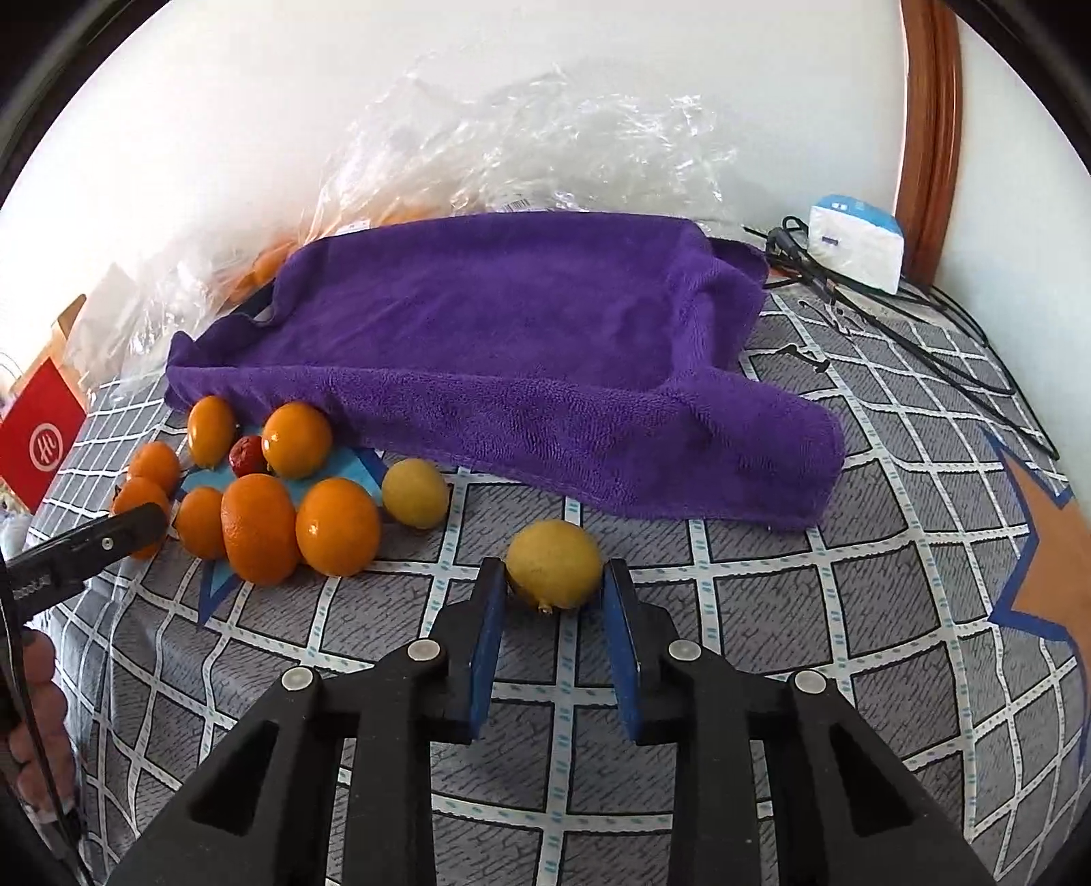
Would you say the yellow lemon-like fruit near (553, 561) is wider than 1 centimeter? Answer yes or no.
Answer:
yes
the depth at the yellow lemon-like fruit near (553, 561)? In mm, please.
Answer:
approximately 112 millimeters
